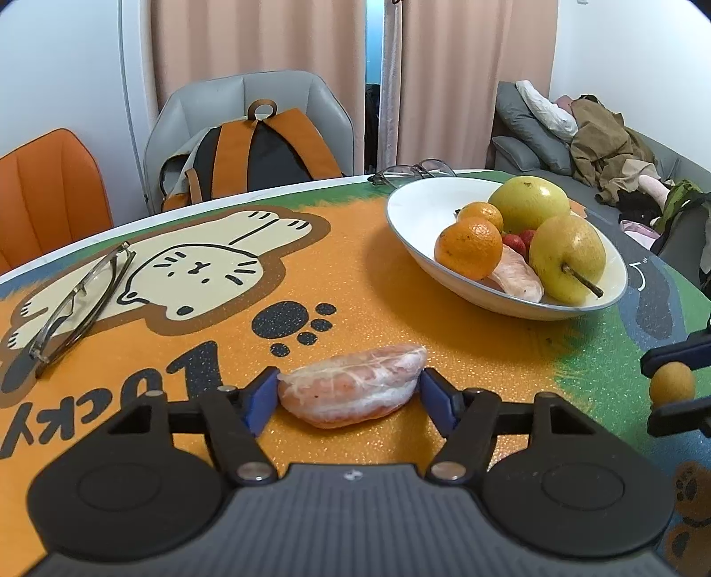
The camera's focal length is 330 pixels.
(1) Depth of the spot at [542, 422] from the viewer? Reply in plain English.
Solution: Roughly 72 mm.
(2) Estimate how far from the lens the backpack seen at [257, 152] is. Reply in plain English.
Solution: 572 mm or so.
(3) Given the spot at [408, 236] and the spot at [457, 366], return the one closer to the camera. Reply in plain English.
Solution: The spot at [457, 366] is nearer the lens.
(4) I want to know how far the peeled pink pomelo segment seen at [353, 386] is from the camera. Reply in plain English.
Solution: 138 mm from the camera.
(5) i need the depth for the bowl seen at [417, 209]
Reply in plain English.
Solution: It's roughly 271 mm from the lens.
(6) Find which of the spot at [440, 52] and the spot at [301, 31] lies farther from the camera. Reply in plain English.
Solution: The spot at [440, 52] is further away.
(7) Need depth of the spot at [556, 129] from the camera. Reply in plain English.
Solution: 1519 mm, roughly.
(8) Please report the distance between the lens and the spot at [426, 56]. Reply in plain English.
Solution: Approximately 1263 mm.
